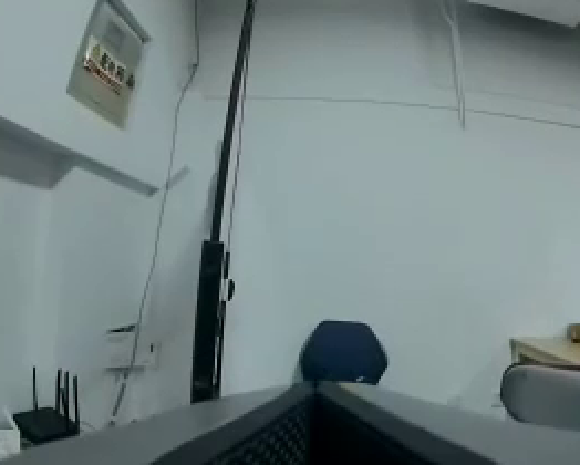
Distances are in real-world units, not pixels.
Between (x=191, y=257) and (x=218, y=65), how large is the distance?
1261 millimetres

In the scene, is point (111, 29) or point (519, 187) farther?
point (519, 187)

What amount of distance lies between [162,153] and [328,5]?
1.49 meters

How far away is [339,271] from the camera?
6.144ft

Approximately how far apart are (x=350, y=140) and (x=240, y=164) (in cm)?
68.0

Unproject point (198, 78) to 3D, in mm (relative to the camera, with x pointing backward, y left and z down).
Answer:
(-2063, 617, -1011)

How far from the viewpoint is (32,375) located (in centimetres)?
115.7

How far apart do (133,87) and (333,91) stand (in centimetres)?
114.9

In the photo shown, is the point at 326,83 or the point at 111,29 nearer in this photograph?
the point at 111,29

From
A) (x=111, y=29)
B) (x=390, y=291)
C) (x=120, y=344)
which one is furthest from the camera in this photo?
(x=390, y=291)

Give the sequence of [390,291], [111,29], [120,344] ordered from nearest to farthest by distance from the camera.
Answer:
[111,29], [120,344], [390,291]

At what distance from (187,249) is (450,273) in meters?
1.56

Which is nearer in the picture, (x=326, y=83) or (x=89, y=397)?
(x=89, y=397)

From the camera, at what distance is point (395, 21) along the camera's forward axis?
195.7cm

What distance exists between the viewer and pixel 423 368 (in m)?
1.77

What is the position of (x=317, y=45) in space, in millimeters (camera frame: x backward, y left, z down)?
(-1997, -166, -1223)

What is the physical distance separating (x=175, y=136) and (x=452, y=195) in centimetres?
174.4

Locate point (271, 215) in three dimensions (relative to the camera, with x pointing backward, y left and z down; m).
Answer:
(-1.939, 0.111, -0.097)

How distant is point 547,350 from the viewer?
142.5 cm

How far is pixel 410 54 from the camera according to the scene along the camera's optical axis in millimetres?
1928

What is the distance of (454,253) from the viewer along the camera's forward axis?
5.926 ft

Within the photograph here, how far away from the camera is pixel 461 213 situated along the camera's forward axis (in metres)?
1.82

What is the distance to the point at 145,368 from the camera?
1.82 meters
